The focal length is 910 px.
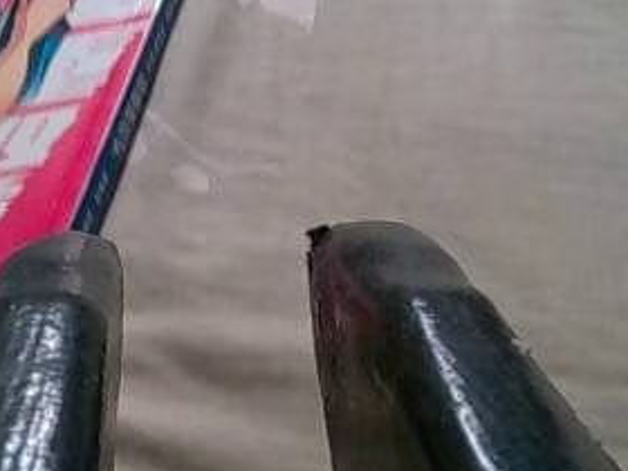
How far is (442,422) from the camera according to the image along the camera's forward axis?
6.5 centimetres

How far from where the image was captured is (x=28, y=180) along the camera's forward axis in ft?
0.75

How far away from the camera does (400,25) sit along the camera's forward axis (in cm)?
28.3

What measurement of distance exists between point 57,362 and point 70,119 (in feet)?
0.61

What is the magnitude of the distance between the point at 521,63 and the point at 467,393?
0.733ft

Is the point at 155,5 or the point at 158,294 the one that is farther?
the point at 155,5

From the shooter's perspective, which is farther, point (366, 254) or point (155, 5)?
point (155, 5)

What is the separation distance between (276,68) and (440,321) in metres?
0.20

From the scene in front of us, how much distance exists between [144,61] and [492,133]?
0.10m

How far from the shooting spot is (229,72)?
26.8 centimetres

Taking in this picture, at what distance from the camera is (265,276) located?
22.5 cm

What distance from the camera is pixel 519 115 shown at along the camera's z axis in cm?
26.3

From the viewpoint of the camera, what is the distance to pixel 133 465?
0.638 feet

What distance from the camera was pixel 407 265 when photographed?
8.5cm

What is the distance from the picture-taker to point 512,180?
248 mm

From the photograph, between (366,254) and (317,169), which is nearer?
(366,254)

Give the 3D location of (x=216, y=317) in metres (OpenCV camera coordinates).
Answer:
(-0.024, 0.020, 0.217)

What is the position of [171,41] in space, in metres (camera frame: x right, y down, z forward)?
(-0.045, -0.060, 0.275)

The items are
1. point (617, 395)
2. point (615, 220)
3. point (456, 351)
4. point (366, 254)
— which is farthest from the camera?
point (615, 220)

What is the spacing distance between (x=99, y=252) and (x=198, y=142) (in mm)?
157

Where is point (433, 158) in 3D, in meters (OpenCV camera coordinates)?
(0.032, -0.021, 0.251)

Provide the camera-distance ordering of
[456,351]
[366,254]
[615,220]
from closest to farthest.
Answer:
[456,351] < [366,254] < [615,220]

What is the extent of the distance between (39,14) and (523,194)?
0.500ft
